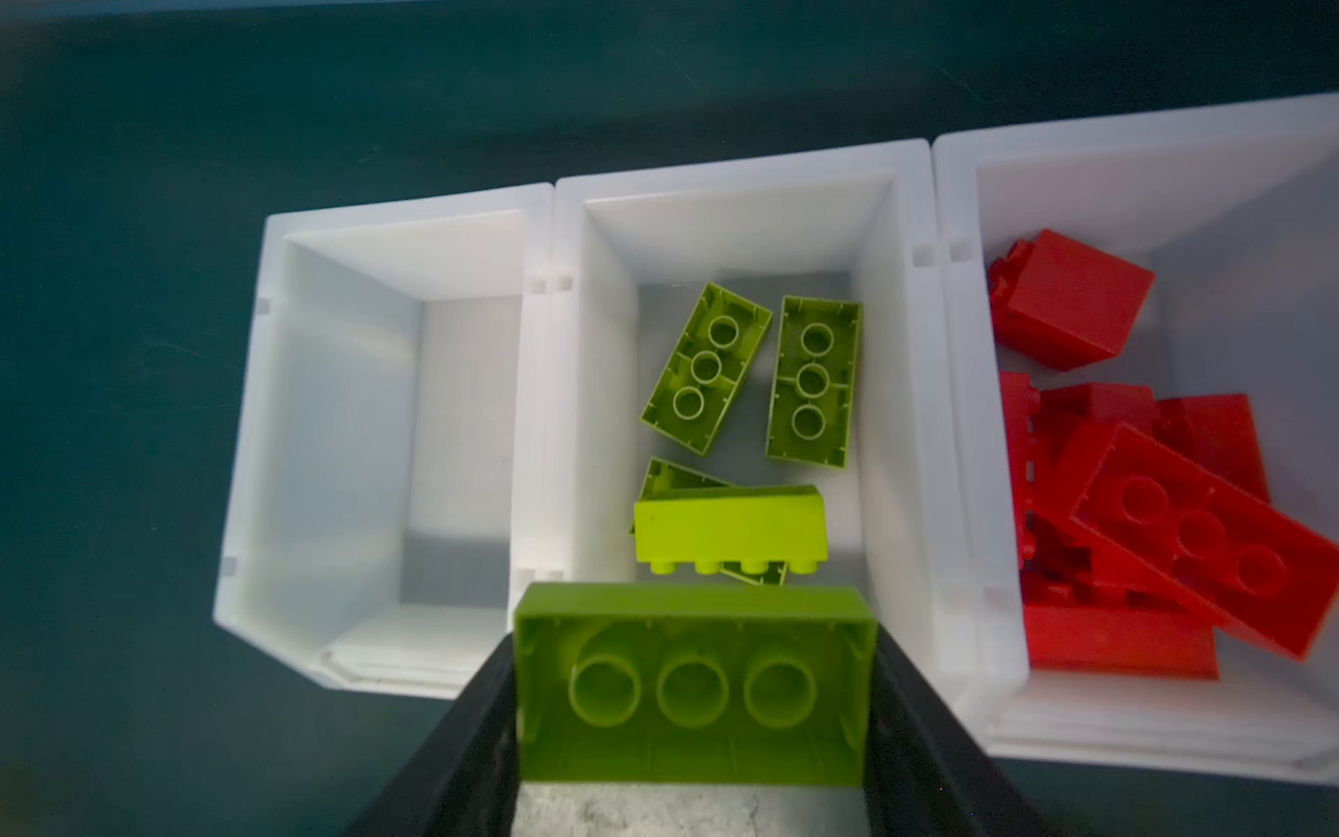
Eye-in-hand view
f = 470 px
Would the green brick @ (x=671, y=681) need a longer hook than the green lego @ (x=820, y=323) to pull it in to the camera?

No.

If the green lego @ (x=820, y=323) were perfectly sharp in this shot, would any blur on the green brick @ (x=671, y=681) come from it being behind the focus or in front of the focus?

In front of the focus.

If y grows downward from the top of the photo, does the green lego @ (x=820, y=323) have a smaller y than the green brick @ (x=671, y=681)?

Yes.

